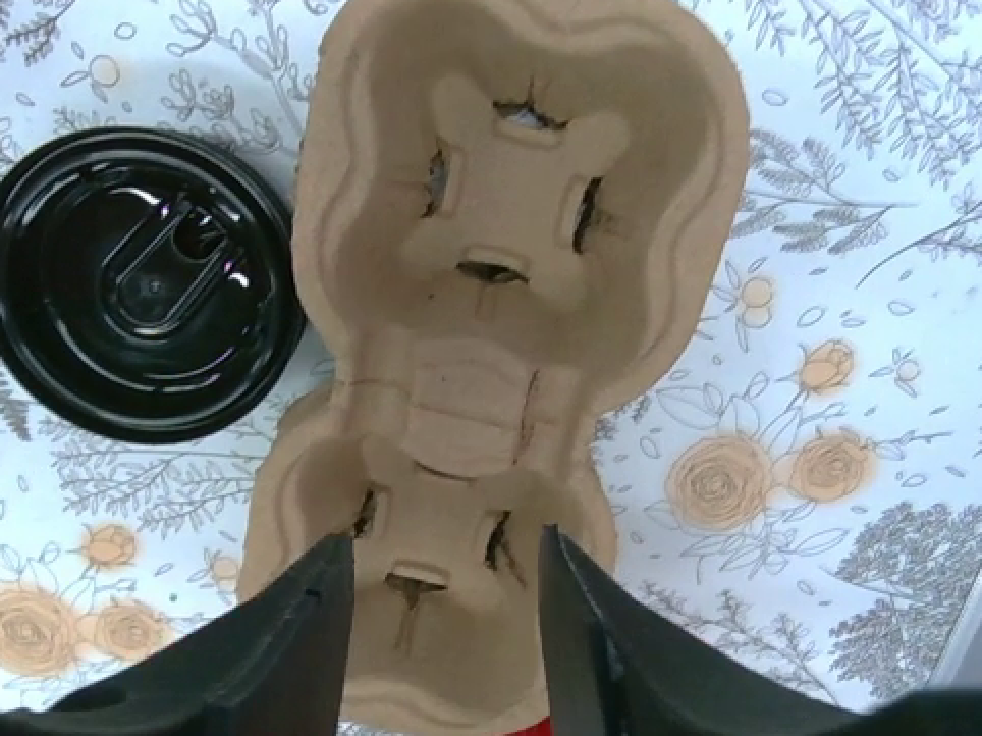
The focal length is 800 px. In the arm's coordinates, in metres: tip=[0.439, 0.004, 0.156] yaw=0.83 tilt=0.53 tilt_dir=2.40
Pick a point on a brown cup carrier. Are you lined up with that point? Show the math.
Brown cup carrier: at (522, 168)
Going straight down, the gripper lands at: (449, 430)
Offset right in the picture: about 0.020 m
Offset up in the picture: about 0.067 m
Picture right, in the arm's axes = (cos(yaw), sin(yaw)) = (cos(0.83), sin(0.83)) = (0.675, 0.738)
Picture up, in the arm's axes = (-sin(yaw), cos(yaw)) = (-0.738, 0.675)
Move = offset right * picture right + offset up * picture up = 0.020 * (0.675, 0.738) + 0.067 * (-0.738, 0.675) = (-0.036, 0.060) m
Target = tip + move = (0.439, 0.004) + (-0.036, 0.060) = (0.403, 0.064) m
Length of the move = sqrt((-0.036)^2 + 0.060^2) = 0.070 m
Lined up (within 0.02 m)? 0.070 >= 0.02, so no
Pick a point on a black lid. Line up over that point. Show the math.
Black lid: at (133, 276)
Going straight down, the gripper lands at: (449, 430)
Offset right in the picture: about -0.095 m
Offset up in the picture: about 0.037 m
Picture right, in the arm's axes = (cos(yaw), sin(yaw)) = (cos(0.83), sin(0.83)) = (0.675, 0.738)
Picture up, in the arm's axes = (-sin(yaw), cos(yaw)) = (-0.738, 0.675)
Move = offset right * picture right + offset up * picture up = -0.095 * (0.675, 0.738) + 0.037 * (-0.738, 0.675) = (-0.091, -0.045) m
Target = tip + move = (0.439, 0.004) + (-0.091, -0.045) = (0.348, -0.041) m
Length of the move = sqrt((-0.091)^2 + (-0.045)^2) = 0.102 m
Lined up before moving (within 0.02 m)? 0.102 >= 0.02, so no
